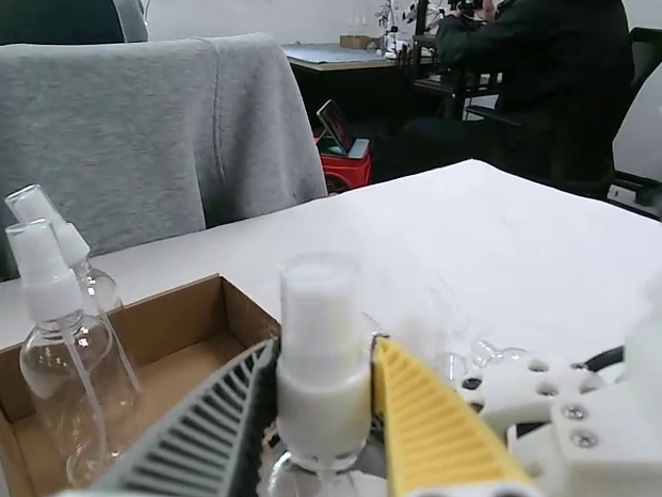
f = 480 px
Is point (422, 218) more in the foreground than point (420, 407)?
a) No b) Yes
a)
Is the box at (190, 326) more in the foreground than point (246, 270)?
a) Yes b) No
a)
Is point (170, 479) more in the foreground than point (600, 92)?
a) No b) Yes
b)
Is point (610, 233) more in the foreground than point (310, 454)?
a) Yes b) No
b)
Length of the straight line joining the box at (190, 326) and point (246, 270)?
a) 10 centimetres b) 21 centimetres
a)
